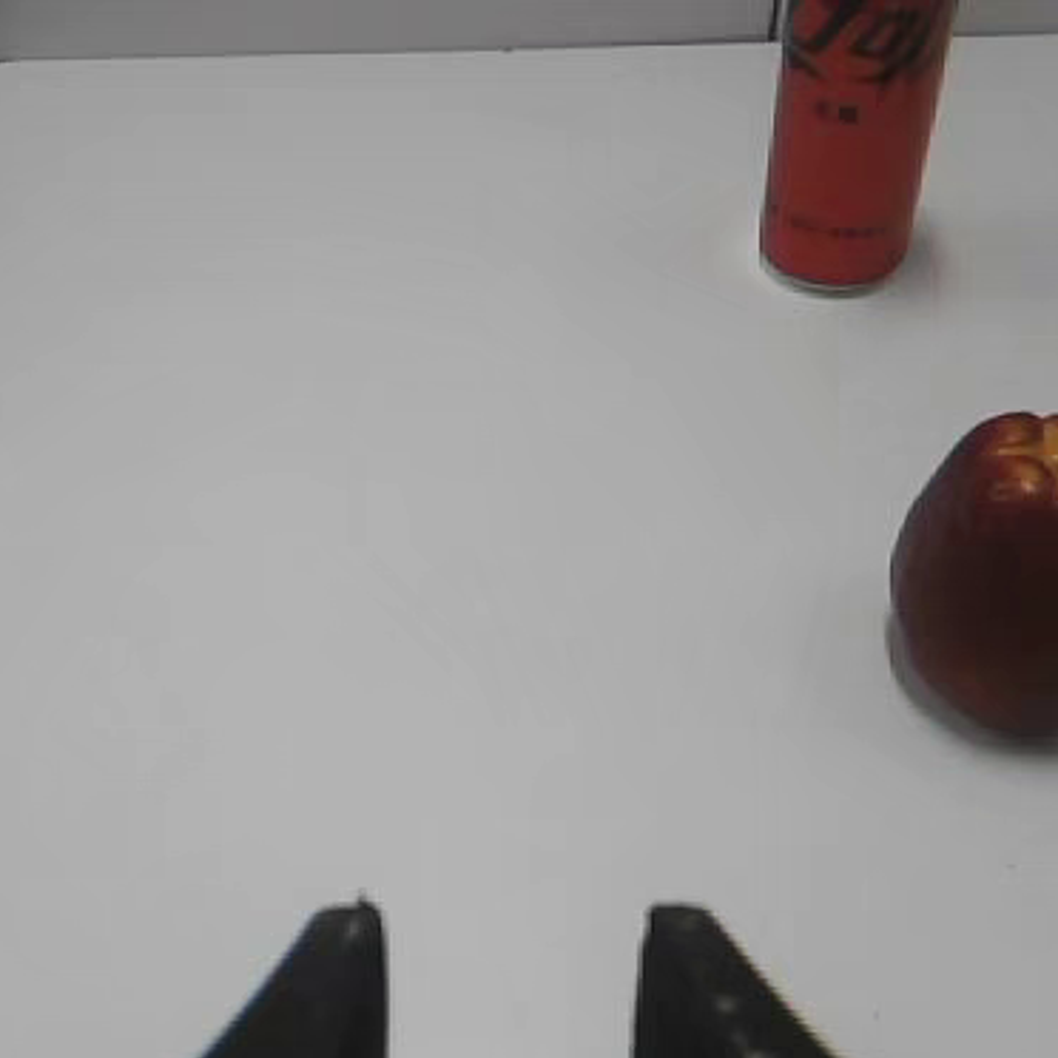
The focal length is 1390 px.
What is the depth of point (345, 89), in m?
0.609
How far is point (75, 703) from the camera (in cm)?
39.6
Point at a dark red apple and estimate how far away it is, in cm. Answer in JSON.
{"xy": [1030, 575], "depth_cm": 34.0}
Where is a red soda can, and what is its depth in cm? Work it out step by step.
Pixel: (857, 146)
Endpoints: (776, 132), (925, 150)
Apparent size = sqrt((925 - 776)**2 + (150 - 132)**2) = 150 px
True size ~ 5.0 cm
Depth = focal length * true size / apparent size = 1390 * 5.0 / 150 = 46.3 cm
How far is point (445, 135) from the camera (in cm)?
58.4
